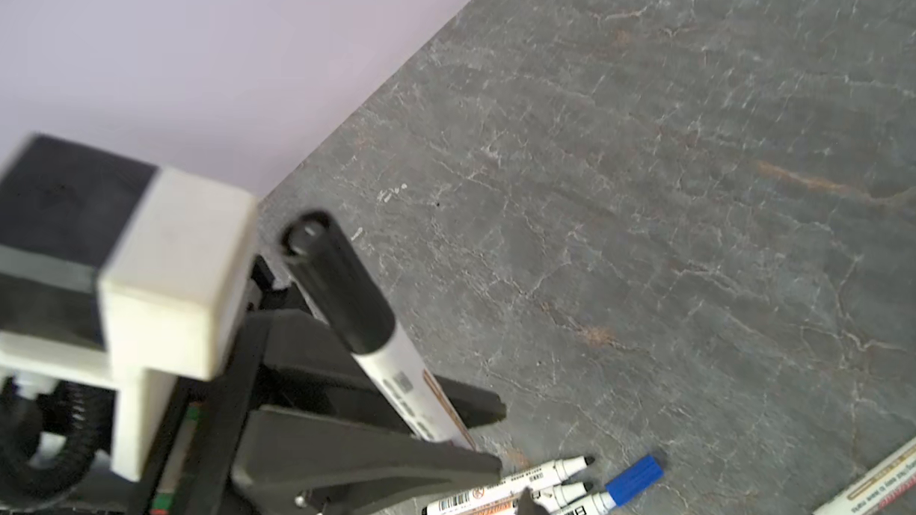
[request] With y growing downward, would a filter keeping objects whose y is smaller than the y of the black pen cap seen at (x=322, y=260) keep the blue cap seen at (x=646, y=469)?
Options: no | yes
[reply] no
[request] Turn this picture upside down. Is the blue cap seen at (x=646, y=469) then on the left or right of the black pen cap seen at (x=322, y=260)?
Options: right | left
[reply] left
[request] To put the blue cap seen at (x=646, y=469) at the image centre by turning the camera, should the camera turn right or left?
Options: right | left
[reply] right
[request] Suppose someone stood far beyond both objects, looking straight back toward the camera. Which would be farther from them, the black pen cap seen at (x=322, y=260) or the blue cap seen at (x=646, y=469)?
Options: the blue cap | the black pen cap
[reply] the black pen cap
[request] Suppose the blue cap seen at (x=646, y=469) and the black pen cap seen at (x=322, y=260) were aligned directly in front of the lens, one behind the other. Which would be hidden, the black pen cap seen at (x=322, y=260) or the blue cap seen at (x=646, y=469)?
Options: the blue cap | the black pen cap
[reply] the blue cap
